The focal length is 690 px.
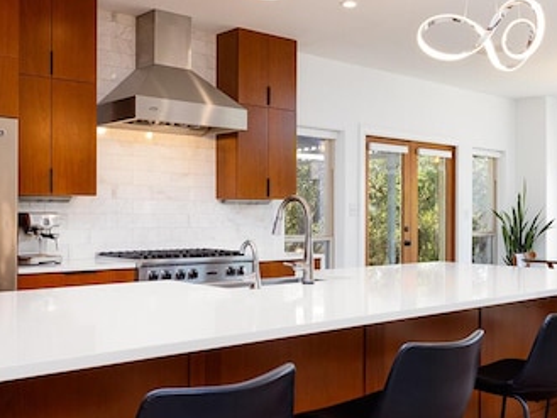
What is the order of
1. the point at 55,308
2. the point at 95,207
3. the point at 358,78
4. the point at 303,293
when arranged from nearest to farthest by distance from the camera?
the point at 55,308, the point at 303,293, the point at 95,207, the point at 358,78

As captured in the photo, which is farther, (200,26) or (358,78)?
(358,78)

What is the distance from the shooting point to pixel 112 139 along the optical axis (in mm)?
5098

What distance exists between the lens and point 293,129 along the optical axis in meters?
5.70

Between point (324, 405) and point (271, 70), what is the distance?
354 centimetres

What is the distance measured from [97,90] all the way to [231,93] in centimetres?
101

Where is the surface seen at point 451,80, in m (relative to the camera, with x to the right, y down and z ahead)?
(1.81, -1.35, 7.16)

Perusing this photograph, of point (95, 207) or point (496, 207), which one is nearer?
point (95, 207)

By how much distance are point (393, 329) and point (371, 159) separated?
165 inches

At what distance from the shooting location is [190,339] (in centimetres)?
162

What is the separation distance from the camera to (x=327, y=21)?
201 inches

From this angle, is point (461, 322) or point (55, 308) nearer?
point (55, 308)

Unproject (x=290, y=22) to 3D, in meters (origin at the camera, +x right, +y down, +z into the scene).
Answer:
(0.09, -1.38, 5.18)

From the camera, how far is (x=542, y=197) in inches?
316

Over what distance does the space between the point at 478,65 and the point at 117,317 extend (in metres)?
5.28

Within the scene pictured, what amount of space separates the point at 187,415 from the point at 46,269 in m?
3.05

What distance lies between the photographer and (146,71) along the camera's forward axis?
16.0 feet

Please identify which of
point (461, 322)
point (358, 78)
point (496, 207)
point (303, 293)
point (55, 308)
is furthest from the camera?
point (496, 207)

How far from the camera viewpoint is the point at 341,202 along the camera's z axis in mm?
6427

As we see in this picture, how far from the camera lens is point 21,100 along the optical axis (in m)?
4.37

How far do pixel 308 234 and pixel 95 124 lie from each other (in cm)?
216

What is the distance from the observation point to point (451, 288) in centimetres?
272

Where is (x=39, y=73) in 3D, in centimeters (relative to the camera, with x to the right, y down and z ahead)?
(-147, -84, 445)
